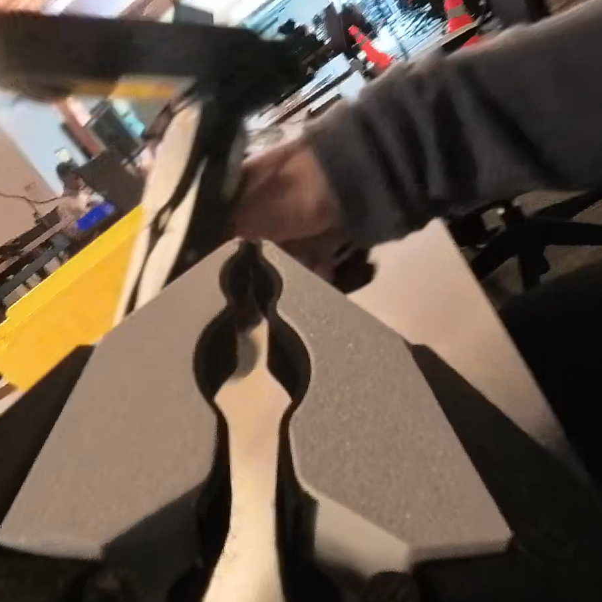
Tell me the distance from the camera to the surface at (514, 69). Use m. 0.252 m.
Could you estimate how far the surface at (43, 20) is from the camera, in m? 0.187 m.
Which is nearer to the camera, would you say: the surface at (430, 102) or the surface at (443, 283)? The surface at (430, 102).
Distance of the surface at (77, 386) from the lens, in m? 0.084 m.
What's the z-distance of the surface at (150, 533) from the camera, in m? 0.065 m.
How far does the camera sit from the surface at (236, 558), in m? 0.225 m.
Straight-line distance, the surface at (77, 386) to the surface at (443, 283), in m? 0.270 m.
